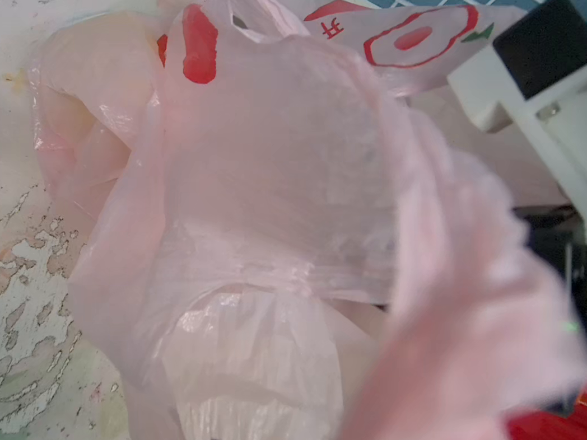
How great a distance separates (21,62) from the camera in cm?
25.5

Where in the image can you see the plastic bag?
(261, 199)

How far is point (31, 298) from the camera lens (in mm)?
196

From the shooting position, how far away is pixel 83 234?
0.752 feet

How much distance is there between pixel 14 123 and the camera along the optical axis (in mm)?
232

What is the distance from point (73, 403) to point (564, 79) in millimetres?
254

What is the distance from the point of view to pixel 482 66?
0.153 m

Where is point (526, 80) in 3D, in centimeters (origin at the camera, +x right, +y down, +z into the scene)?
(7.4, -4.3, 14.9)

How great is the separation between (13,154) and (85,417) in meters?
0.170

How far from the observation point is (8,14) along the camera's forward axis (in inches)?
10.42

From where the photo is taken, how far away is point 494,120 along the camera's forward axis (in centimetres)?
15.3

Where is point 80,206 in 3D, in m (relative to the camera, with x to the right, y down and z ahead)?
(-0.148, -0.009, 0.236)

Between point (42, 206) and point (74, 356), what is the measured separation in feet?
0.315

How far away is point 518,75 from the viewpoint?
0.150m
